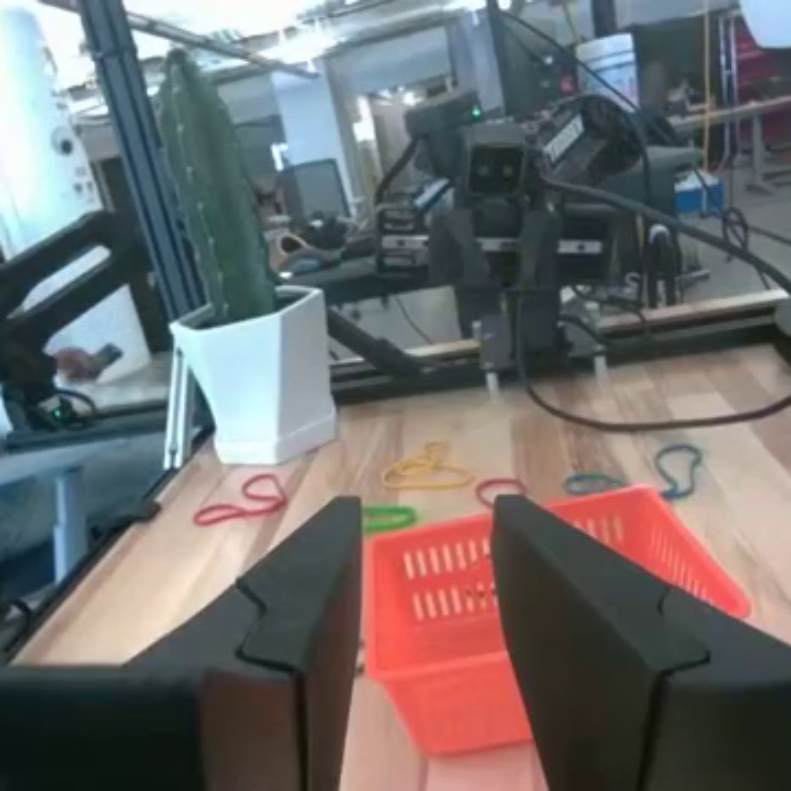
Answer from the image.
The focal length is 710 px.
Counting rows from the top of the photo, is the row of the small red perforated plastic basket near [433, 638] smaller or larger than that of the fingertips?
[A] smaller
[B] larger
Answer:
[B] larger
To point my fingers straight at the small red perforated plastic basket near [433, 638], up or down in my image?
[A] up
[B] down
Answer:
[B] down
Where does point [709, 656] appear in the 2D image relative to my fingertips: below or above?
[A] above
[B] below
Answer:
[B] below
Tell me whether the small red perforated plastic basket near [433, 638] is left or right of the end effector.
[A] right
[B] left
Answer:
[A] right
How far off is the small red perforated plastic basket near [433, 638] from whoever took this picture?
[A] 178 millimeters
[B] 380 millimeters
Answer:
[B] 380 millimeters
